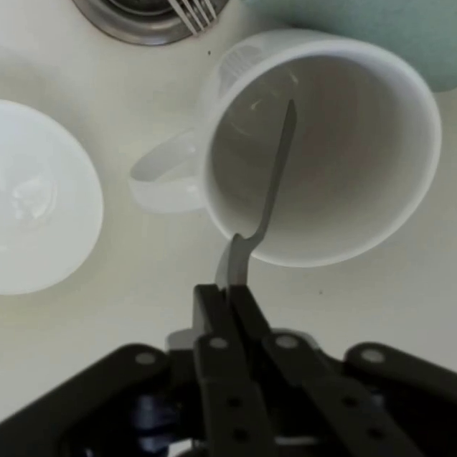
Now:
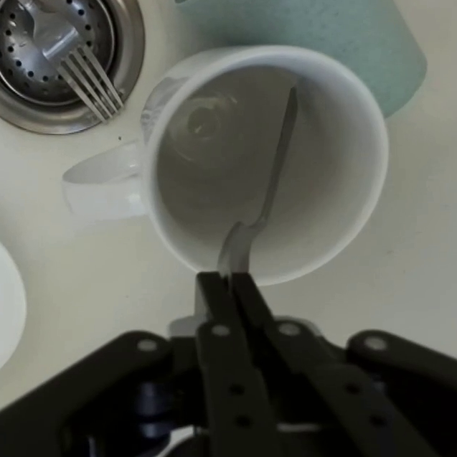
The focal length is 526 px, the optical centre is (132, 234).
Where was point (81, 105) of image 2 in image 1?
[173, 16]
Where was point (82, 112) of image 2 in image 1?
[173, 24]
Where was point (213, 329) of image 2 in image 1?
on the gripper
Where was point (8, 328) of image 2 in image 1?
[82, 234]
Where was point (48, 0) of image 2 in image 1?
out of view
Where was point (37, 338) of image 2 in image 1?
[108, 248]
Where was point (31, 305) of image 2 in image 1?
[105, 215]
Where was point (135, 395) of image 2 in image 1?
on the gripper
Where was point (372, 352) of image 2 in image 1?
on the gripper
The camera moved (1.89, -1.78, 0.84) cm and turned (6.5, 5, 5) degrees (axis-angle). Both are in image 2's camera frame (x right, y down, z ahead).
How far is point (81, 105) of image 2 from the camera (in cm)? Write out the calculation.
Same point in image 1: (173, 16)
Lens distortion: small
Corrected for the turn = (173, 16) rotated by (-6.5, -5, -5) degrees = (110, 83)
Parallax in x = 110 - 81 = 29 px
Pixels from centre = 110 - 132 = -22 px
Depth = (focal length * move right - pixels from centre * move ahead) / parallax = (526 * 1.89 - (-22) * 0.84) / 29 = (994.14 - (-18.48)) / 29 = 1012.62 / 29 = 34.9 cm
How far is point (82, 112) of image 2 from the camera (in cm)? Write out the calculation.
Same point in image 1: (173, 24)
Lens distortion: small
Corrected for the turn = (173, 24) rotated by (-6.5, -5, -5) degrees = (111, 90)
Parallax in x = 111 - 82 = 29 px
Pixels from centre = 111 - 132 = -21 px
Depth = (focal length * move right - pixels from centre * move ahead) / parallax = (526 * 1.89 - (-21) * 0.84) / 29 = (994.14 - (-17.64)) / 29 = 1011.78 / 29 = 34.9 cm
